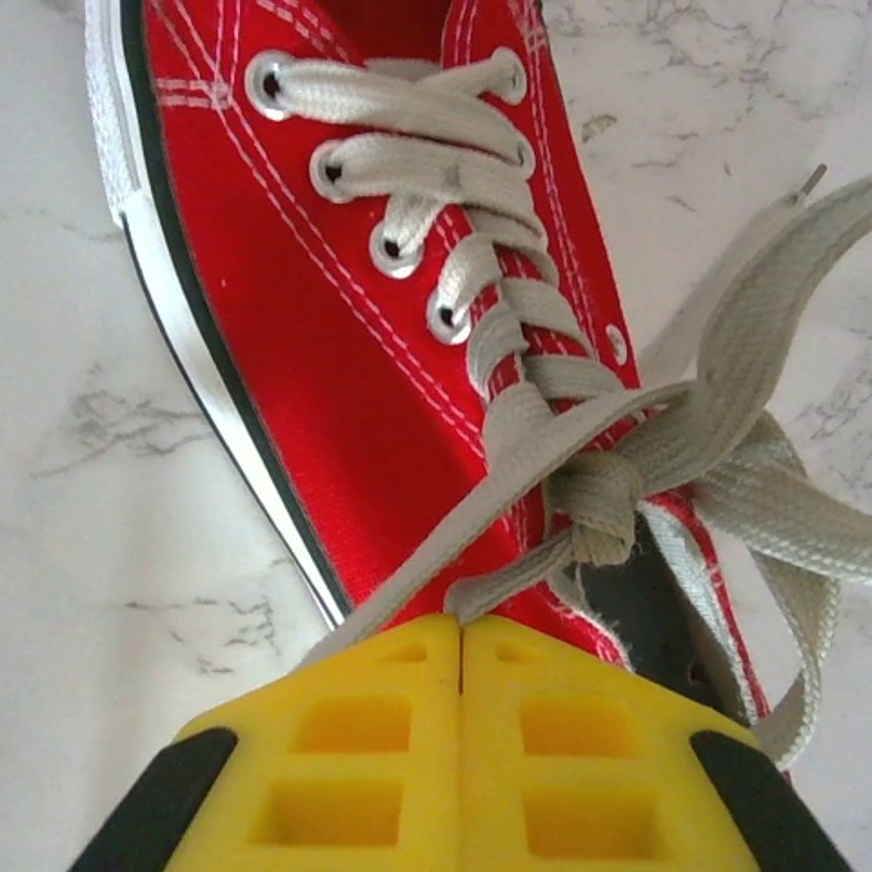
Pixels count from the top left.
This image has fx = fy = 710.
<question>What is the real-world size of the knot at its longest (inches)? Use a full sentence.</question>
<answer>Judging from the image, the knot is about 0.6 inches long.</answer>
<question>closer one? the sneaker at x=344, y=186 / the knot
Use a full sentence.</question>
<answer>Between the sneaker at x=344, y=186 and the knot, the one that comes first in depth is the knot.</answer>
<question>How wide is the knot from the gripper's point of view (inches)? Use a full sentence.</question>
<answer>Width-wise, the knot comes in at 0.4 inches.</answer>
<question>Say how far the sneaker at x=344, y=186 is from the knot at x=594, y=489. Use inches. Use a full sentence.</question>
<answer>From the sneaker at x=344, y=186 to the knot at x=594, y=489 it is 2.6 inches.</answer>
